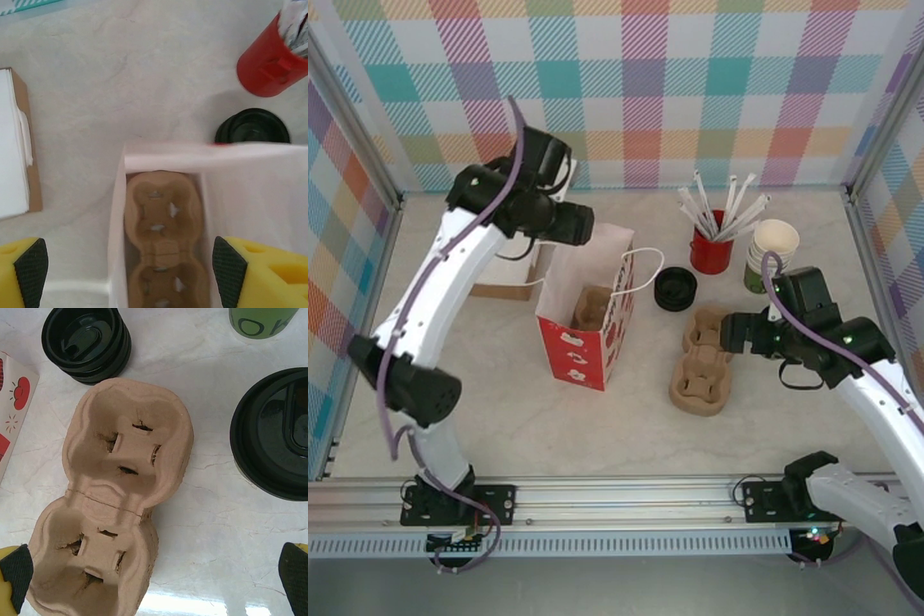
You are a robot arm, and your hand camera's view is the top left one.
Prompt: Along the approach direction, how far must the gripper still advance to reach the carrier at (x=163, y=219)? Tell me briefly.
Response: Something like 8.9 inches.

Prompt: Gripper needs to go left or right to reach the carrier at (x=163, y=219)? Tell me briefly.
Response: The carrier at (x=163, y=219)? right.

